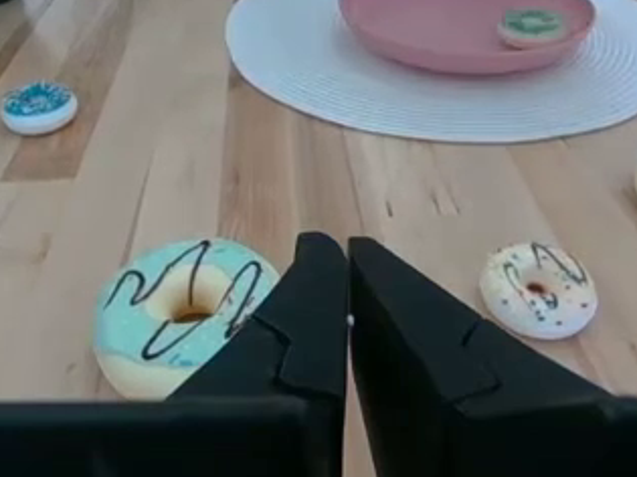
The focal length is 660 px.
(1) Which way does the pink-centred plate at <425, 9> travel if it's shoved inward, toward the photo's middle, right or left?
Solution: Left
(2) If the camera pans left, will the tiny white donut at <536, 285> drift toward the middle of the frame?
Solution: No
